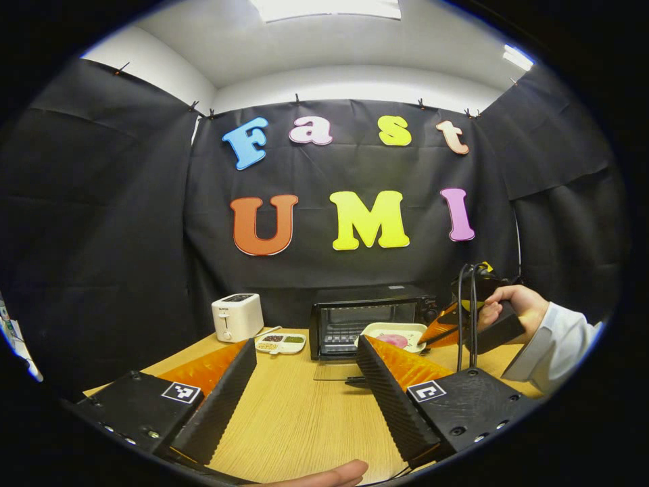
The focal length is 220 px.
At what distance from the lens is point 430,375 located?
0.080m

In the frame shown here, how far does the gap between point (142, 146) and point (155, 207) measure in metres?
0.319

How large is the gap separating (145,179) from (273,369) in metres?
0.874

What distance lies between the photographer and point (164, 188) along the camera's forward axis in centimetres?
69.1

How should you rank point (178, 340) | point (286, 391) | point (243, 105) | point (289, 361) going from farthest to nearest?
point (243, 105) > point (178, 340) > point (289, 361) > point (286, 391)

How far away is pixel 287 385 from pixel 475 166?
1.312 meters

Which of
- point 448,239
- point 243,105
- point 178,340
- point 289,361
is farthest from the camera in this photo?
point 243,105

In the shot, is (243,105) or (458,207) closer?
(458,207)

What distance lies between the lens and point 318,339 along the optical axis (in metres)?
0.484

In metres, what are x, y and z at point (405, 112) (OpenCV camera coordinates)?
(0.498, -0.874, 0.989)

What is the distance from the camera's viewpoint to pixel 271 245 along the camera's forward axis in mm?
873

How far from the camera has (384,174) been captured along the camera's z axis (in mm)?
939

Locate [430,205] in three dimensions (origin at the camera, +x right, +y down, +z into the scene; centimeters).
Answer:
(48.3, -19.4, 88.7)

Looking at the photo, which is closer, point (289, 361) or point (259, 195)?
point (289, 361)

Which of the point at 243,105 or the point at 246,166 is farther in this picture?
the point at 243,105

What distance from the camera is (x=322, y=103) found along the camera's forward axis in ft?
3.277

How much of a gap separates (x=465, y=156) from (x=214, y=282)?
4.753 feet

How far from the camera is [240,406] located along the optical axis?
26.8 cm

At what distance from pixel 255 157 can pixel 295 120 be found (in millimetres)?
337

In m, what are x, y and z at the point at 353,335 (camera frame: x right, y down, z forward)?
(0.090, 0.302, 0.570)

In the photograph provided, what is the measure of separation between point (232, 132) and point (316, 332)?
1150mm

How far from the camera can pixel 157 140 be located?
0.626 m

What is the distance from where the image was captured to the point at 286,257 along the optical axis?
2.840 feet
